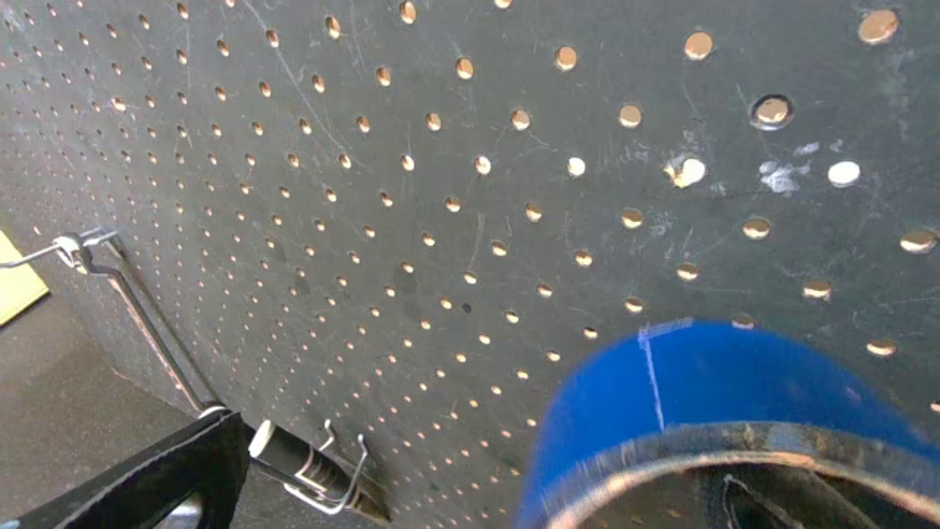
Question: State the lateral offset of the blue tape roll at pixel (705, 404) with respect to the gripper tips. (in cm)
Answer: Right 4.8 cm.

